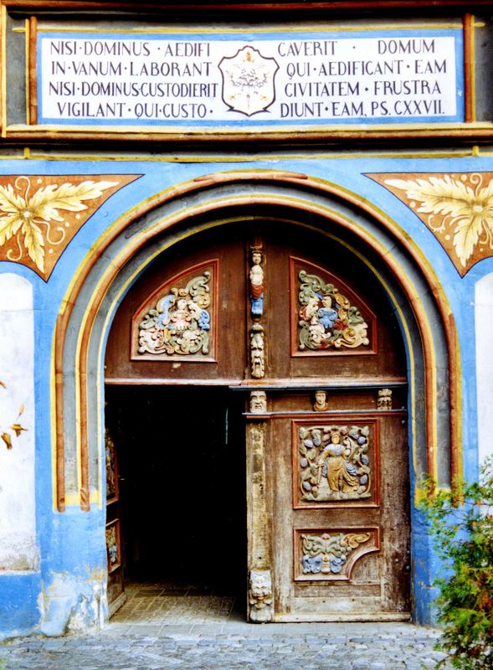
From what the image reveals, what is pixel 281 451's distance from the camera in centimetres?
758

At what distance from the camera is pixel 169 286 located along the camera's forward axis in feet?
25.0

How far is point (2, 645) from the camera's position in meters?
6.98

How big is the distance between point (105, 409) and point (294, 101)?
9.67 feet

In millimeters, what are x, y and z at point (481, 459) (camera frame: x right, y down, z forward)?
(1823, 964, 7184)

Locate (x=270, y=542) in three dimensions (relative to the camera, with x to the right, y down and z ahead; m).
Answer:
(0.20, 1.68, 7.53)

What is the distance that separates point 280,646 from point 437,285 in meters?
2.98

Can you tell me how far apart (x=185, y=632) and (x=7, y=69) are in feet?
15.3

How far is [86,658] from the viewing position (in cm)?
654

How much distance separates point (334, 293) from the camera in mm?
7602

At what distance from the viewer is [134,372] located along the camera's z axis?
7.56 meters

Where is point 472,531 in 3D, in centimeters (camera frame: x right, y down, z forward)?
(123, 107, 504)

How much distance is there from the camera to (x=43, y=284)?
7250 millimetres

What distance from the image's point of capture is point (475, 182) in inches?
287

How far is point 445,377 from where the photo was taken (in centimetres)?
725

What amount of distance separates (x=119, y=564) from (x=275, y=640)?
5.76 ft

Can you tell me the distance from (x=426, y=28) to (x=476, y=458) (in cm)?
342

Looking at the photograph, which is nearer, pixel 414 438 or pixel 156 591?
pixel 414 438

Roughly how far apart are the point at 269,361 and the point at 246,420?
0.52 meters
